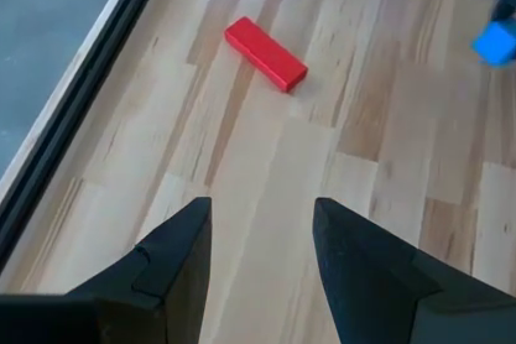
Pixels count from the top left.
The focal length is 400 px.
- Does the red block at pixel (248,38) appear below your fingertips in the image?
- no
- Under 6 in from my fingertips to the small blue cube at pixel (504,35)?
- no
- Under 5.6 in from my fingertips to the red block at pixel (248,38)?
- no
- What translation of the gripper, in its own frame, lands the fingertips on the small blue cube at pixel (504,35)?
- right 8.6 in / up 1.2 in / forward 10.0 in
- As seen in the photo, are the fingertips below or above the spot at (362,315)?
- above
